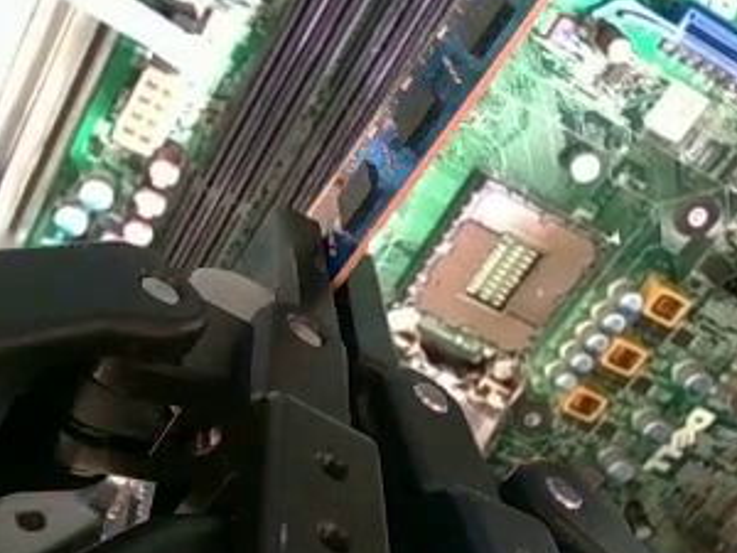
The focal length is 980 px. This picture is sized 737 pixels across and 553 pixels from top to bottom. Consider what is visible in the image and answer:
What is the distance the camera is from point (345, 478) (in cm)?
9.1

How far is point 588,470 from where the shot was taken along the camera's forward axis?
307mm

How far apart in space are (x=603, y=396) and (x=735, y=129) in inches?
3.24

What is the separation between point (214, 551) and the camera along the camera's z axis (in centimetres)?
8.2

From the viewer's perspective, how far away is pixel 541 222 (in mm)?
263

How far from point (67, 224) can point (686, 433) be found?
0.196 m

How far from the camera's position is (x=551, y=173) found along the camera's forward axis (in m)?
0.261

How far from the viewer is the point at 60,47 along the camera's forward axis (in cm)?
24.1

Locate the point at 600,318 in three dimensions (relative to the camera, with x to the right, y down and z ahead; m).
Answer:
(0.064, 0.012, 0.278)

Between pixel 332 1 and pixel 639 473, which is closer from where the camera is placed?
pixel 332 1

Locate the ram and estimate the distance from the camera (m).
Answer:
(455, 87), 0.134 m

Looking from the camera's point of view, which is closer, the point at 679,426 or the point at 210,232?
the point at 210,232

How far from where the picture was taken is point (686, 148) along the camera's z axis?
262mm

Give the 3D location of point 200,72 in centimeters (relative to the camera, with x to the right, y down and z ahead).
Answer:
(-4.0, -4.8, 22.7)

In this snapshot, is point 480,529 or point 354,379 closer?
point 480,529

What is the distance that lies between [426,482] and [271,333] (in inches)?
1.01

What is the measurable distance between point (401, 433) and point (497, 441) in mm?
192

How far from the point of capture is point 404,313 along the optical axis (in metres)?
0.274
